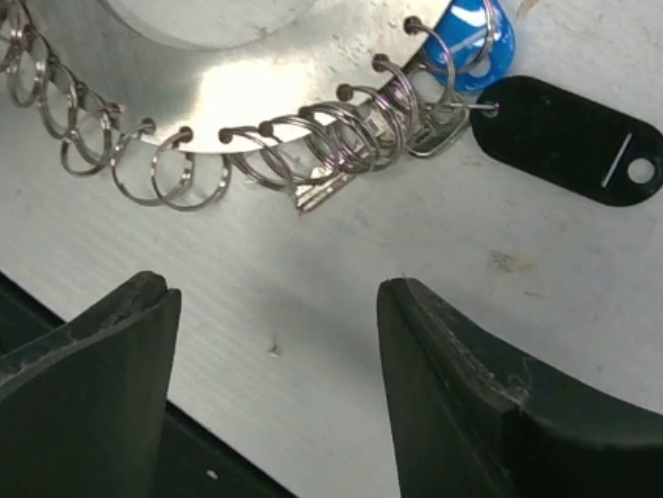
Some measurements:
Q1. How far into the scene is point (249,245), counting from the camera? Report lengths in cm. A rough figure will do.
A1. 20cm.

Q2. distance from point (305,151) to point (393,235)? Report lengths in cm. A rough figure will do.
A2. 3cm.

Q3. Is it the case that point (10,288) is closer to the camera than point (305,151)? Answer yes or no.
A3. No.

